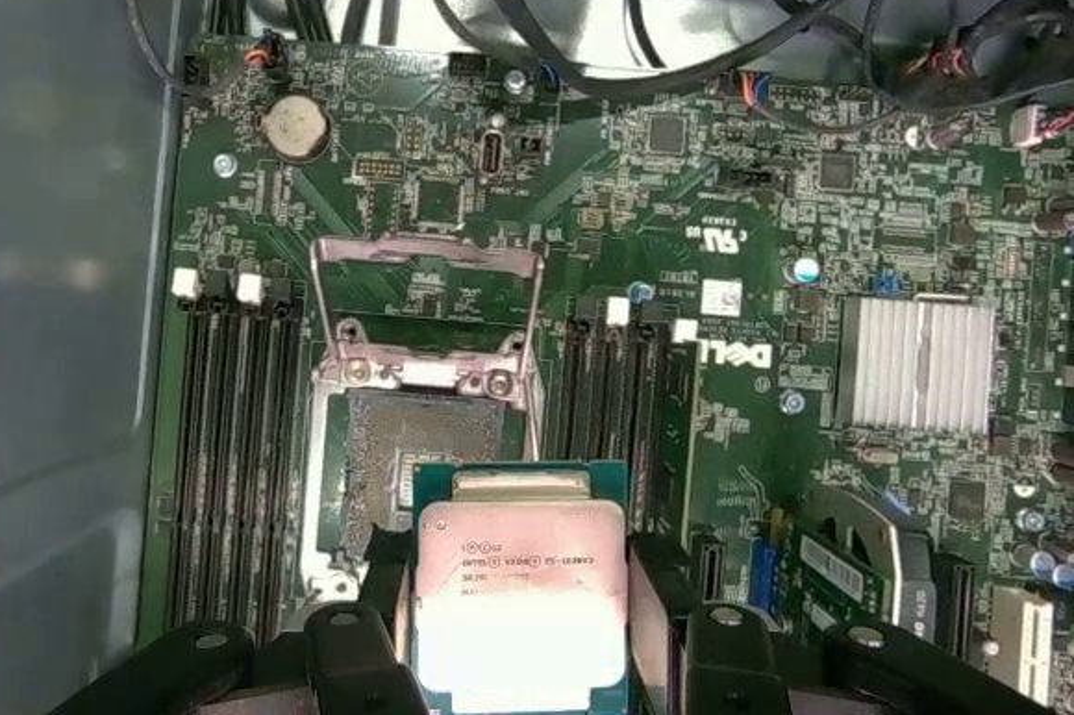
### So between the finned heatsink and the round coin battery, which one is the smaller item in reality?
round coin battery

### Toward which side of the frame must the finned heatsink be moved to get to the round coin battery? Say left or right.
left

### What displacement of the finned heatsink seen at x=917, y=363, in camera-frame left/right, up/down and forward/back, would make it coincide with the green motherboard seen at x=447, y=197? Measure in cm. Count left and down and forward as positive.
[+15.2, -5.5, +1.3]

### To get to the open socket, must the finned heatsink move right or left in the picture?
left

